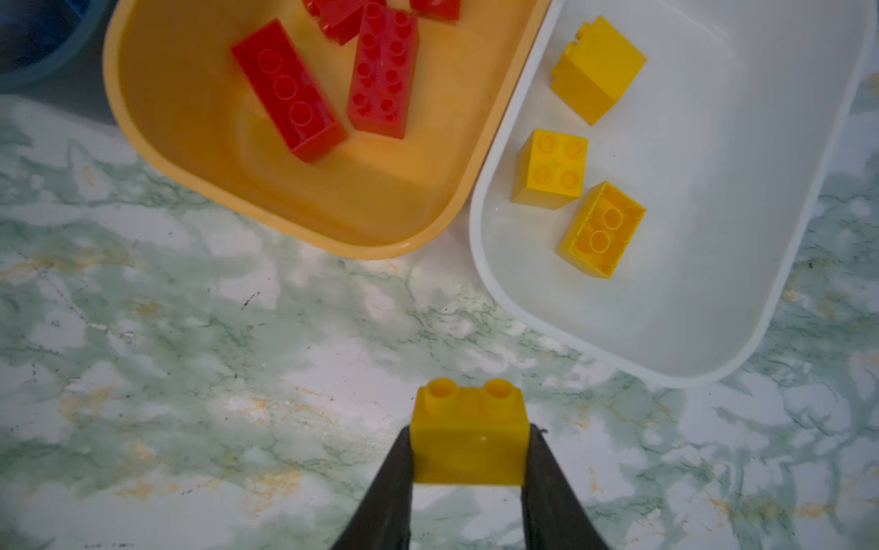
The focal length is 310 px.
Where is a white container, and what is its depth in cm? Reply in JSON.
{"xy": [715, 140], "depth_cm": 22.0}
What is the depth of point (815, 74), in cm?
17.5
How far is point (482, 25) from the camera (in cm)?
20.4
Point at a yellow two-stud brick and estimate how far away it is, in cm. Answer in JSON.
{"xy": [550, 167], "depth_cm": 17.0}
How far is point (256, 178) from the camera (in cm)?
18.8
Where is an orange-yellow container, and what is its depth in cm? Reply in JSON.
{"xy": [371, 201], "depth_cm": 19.8}
